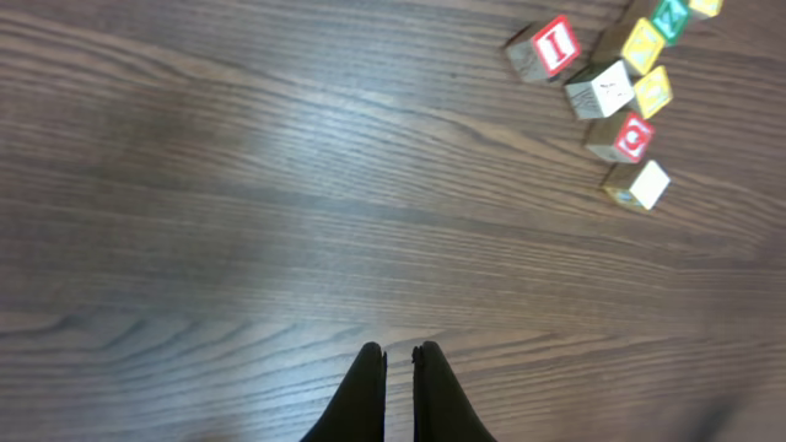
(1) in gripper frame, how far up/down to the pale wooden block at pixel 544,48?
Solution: 6.0 cm up.
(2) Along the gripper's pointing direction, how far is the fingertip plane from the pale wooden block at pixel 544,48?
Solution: Approx. 21.5 cm.
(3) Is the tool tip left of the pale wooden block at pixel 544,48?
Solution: Yes.
